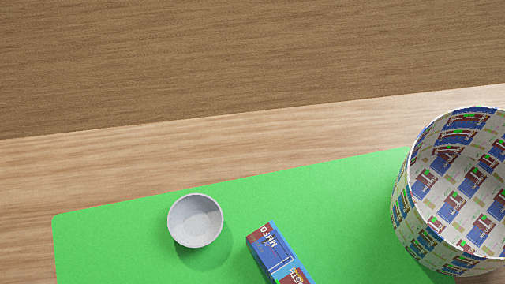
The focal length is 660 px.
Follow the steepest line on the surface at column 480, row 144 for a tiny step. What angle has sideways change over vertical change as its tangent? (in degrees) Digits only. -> 4
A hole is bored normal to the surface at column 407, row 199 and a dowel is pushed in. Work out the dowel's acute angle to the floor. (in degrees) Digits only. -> 0
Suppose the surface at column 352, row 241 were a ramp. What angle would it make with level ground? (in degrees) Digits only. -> 0
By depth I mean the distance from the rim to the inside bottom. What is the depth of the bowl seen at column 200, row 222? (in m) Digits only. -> 0.02
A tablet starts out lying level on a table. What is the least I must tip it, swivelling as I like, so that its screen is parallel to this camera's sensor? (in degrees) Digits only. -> 22
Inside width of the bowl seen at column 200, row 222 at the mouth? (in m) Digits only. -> 0.09
